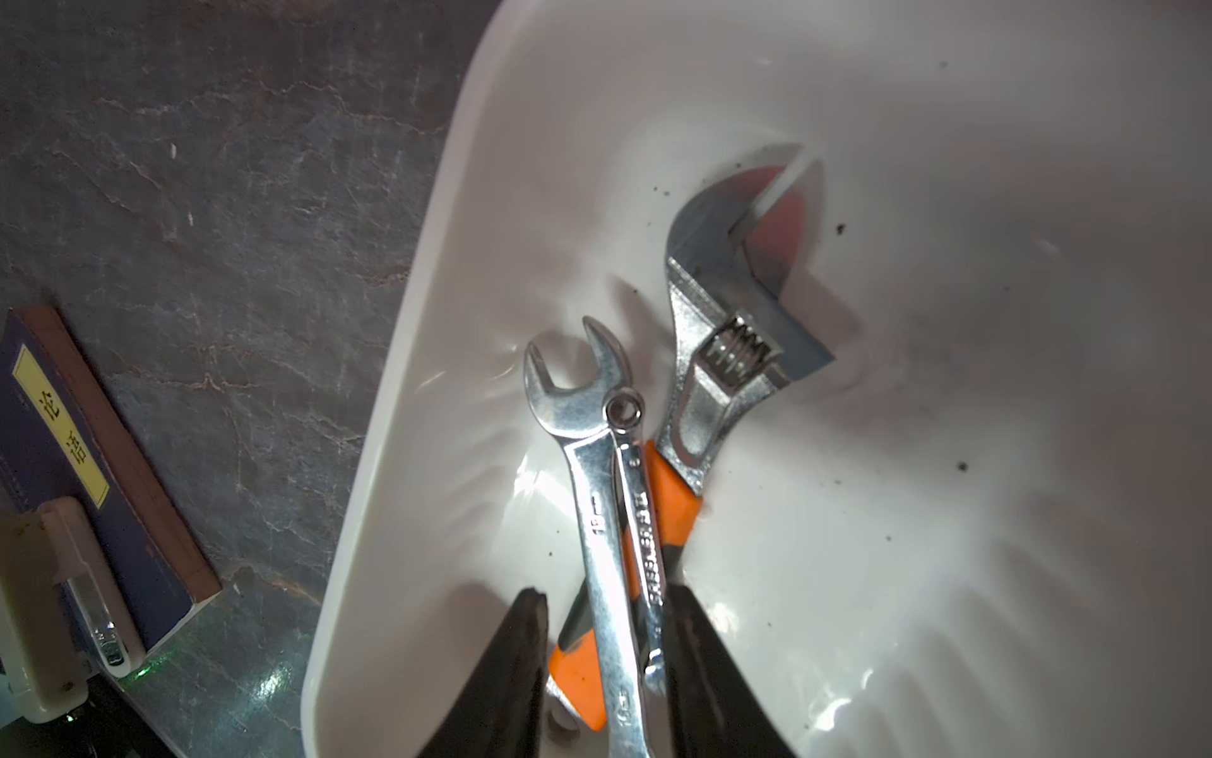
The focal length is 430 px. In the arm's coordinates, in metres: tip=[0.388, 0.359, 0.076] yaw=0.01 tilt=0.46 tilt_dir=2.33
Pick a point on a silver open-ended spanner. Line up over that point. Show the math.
Silver open-ended spanner: pixel (570, 412)
Going straight down, the gripper lands at: (644, 527)
Error right in the image: about -0.024 m
Error up in the image: about 0.033 m
Image right, in the arm's axes = (cos(yaw), sin(yaw)) = (cos(0.01), sin(0.01)) = (1.000, 0.010)
Image up, in the arm's axes = (-sin(yaw), cos(yaw)) = (-0.010, 1.000)
Move = error right * image right + error up * image up = -0.024 * (1.000, 0.010) + 0.033 * (-0.010, 1.000) = (-0.024, 0.033) m
Target = tip + move = (0.388, 0.359) + (-0.024, 0.033) = (0.364, 0.392) m
Length of the move = sqrt((-0.024)^2 + 0.033^2) = 0.041 m
Lined up already (within 0.02 m)? 0.041 >= 0.02, so no
